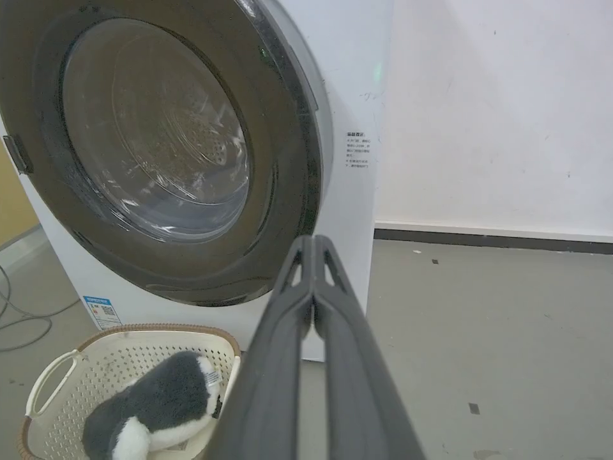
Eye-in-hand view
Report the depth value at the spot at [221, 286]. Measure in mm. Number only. 468
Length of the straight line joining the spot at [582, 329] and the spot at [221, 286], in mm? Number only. 838
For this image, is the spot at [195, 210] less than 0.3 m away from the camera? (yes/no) no
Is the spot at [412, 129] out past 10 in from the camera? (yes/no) yes
